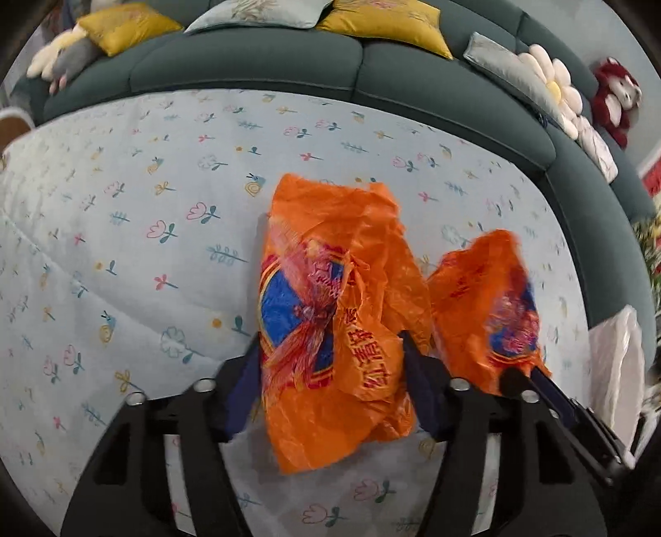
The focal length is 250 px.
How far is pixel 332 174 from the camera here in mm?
179

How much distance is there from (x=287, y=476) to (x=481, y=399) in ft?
0.317

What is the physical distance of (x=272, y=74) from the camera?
0.480 metres

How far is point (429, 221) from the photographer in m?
0.176

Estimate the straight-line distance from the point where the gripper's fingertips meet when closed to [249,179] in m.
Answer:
0.119

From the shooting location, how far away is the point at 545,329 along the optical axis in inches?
6.00

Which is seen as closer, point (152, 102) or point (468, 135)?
point (152, 102)

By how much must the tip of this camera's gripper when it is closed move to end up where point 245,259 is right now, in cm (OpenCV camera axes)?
(-4.9, -4.0, 0.9)

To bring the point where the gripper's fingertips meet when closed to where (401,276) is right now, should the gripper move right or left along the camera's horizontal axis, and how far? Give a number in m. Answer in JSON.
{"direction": "right", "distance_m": 0.035}

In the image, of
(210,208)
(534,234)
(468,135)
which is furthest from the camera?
(468,135)

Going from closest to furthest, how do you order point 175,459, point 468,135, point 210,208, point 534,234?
point 175,459, point 210,208, point 534,234, point 468,135

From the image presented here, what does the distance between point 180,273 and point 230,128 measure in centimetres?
14.2

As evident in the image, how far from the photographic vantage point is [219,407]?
66 millimetres

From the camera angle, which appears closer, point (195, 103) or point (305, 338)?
point (305, 338)

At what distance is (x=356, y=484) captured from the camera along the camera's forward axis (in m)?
0.095

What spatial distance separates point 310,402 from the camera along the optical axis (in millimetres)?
95

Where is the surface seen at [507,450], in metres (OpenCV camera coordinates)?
(0.055, 0.057, 0.049)

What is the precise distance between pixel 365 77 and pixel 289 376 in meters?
0.657

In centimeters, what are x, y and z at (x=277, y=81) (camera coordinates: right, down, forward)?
(-13.1, -46.1, 49.2)

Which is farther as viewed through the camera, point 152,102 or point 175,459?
point 152,102

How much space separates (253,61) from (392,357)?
69.2 centimetres

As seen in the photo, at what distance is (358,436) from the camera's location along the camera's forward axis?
0.283 ft

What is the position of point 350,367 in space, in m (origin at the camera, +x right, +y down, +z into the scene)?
(0.007, 0.038, 0.093)

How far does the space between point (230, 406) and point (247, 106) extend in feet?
0.844

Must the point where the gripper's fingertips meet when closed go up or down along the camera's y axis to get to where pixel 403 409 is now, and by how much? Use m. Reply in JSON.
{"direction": "down", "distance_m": 0.026}

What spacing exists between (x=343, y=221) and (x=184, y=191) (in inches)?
4.62

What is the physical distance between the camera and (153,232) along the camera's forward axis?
136 millimetres
